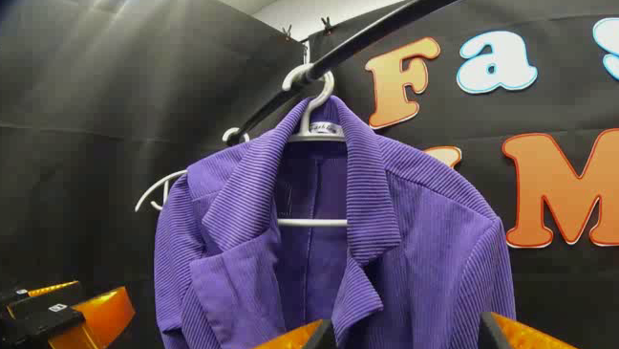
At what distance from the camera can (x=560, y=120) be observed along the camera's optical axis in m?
0.609

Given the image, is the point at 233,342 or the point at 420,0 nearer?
the point at 420,0

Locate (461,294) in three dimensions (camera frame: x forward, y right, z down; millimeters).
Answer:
(227, 129, 122)

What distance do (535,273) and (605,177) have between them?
0.358 metres

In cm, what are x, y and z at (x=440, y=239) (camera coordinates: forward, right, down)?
(26.8, 12.4, 7.2)

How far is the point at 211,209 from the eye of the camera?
13.66 inches

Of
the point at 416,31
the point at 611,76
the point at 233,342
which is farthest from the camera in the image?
the point at 416,31

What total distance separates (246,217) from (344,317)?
0.510ft

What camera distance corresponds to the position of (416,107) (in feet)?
3.223

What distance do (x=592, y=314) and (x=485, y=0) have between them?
1231mm

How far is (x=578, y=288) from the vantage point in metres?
0.506

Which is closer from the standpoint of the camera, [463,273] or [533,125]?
[463,273]

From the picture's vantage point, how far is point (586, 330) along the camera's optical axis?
45.1cm

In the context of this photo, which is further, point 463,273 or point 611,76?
point 611,76

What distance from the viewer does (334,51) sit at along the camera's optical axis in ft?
1.028

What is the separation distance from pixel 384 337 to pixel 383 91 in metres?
1.010

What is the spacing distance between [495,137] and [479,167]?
115mm

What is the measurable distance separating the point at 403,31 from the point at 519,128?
26.58 inches

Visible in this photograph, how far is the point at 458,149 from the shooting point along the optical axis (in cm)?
84.5

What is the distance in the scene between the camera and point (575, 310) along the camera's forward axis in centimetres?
49.6

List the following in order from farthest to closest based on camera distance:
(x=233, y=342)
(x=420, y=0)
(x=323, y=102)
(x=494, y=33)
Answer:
(x=494, y=33)
(x=323, y=102)
(x=233, y=342)
(x=420, y=0)

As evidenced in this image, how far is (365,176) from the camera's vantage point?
290 millimetres

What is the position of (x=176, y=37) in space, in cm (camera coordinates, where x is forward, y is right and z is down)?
(94.7, -52.9, -54.9)
